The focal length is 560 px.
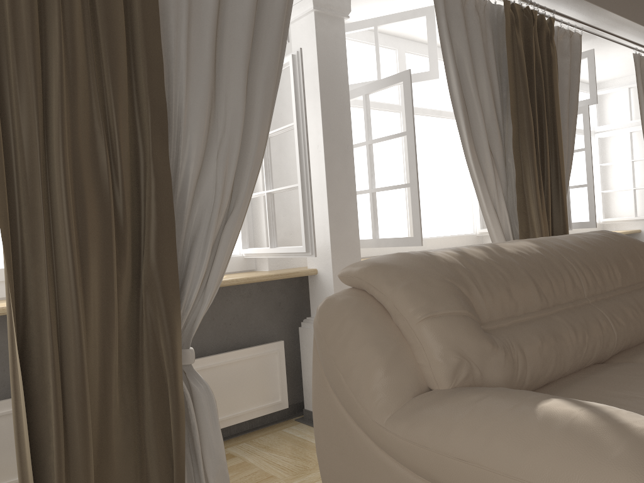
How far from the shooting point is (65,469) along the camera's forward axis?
5.11 feet

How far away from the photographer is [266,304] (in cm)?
296

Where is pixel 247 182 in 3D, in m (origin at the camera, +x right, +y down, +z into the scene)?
(-0.28, -0.22, 2.06)

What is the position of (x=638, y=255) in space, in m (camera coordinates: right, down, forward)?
(1.41, 0.06, 2.48)

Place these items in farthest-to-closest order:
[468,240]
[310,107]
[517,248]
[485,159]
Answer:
[468,240], [485,159], [310,107], [517,248]

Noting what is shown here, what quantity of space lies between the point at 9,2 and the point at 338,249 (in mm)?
1734

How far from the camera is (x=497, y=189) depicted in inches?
121

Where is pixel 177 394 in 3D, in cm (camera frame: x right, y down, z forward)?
(-46, 49, 177)

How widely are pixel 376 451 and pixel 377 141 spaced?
195 cm

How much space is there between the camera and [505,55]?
3.19 m

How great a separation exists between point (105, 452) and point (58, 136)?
935 millimetres

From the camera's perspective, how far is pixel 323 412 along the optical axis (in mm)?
1673

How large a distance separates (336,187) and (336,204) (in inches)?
3.4

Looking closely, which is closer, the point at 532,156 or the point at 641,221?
the point at 532,156

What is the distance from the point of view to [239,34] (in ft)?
6.73

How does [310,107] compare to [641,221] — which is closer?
[310,107]

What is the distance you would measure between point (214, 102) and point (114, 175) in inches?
19.2

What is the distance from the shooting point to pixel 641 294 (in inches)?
89.7

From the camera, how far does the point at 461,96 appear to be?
113 inches

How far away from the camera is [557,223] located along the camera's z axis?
3.33 metres

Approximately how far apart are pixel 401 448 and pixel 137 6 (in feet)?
5.02

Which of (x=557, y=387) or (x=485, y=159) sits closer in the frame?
(x=557, y=387)

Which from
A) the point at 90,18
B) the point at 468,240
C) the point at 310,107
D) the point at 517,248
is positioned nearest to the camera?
the point at 90,18
